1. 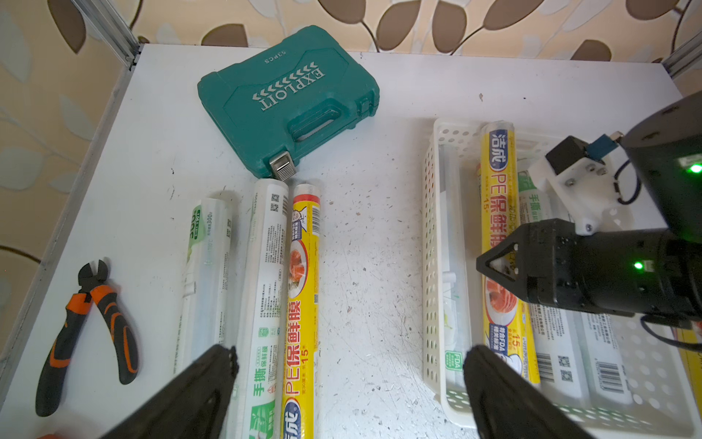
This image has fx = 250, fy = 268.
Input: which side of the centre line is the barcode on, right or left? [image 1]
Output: Right
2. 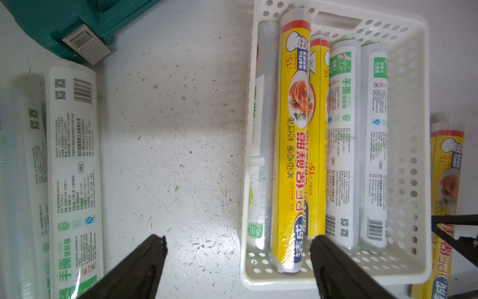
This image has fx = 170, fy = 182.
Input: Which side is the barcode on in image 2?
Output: Left
